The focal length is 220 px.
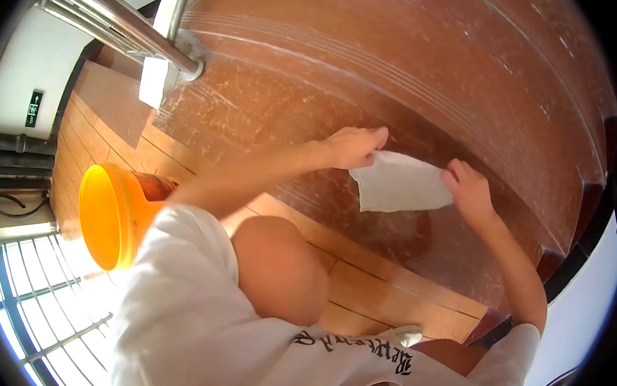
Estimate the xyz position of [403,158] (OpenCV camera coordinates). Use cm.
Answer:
(19.9, -7.0, 41.6)

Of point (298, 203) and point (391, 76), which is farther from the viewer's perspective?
point (298, 203)

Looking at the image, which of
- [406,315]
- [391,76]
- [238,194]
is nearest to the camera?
[238,194]

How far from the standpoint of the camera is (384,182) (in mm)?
501

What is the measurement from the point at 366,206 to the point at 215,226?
1.257 feet

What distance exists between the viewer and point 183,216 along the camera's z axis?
219 mm

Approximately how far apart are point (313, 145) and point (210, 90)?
0.432 m

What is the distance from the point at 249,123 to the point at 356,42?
1.132 feet

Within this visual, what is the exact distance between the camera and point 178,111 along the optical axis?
22.84 inches

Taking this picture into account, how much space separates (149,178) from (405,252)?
80.0 cm

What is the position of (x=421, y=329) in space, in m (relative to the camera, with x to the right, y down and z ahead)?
(0.466, 0.562, 0.666)

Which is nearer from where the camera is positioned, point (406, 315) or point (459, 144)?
point (459, 144)

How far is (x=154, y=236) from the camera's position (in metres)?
0.191

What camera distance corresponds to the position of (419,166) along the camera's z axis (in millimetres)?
410

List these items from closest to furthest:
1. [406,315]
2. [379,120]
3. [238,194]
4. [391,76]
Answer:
[238,194] < [391,76] < [379,120] < [406,315]

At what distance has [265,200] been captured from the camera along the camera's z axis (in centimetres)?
77.9

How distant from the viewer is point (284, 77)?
53.6 cm

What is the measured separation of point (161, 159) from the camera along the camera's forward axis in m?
0.772

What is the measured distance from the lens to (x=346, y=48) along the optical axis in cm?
37.6

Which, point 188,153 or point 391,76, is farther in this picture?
point 188,153

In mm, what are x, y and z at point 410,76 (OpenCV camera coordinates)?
(214, -237, 364)

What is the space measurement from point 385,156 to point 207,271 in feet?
1.280

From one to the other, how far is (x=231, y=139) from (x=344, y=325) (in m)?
0.750
